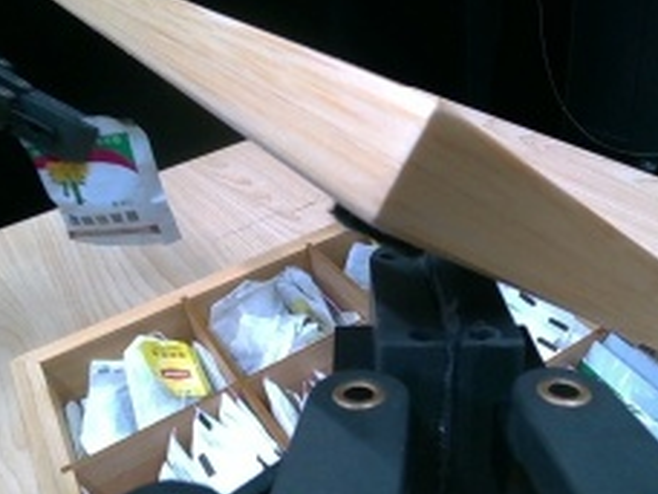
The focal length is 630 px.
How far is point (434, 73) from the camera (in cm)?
150.1
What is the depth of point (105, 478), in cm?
23.2
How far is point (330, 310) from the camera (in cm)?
29.7
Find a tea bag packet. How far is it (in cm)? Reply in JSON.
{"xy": [108, 192], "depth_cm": 35.6}
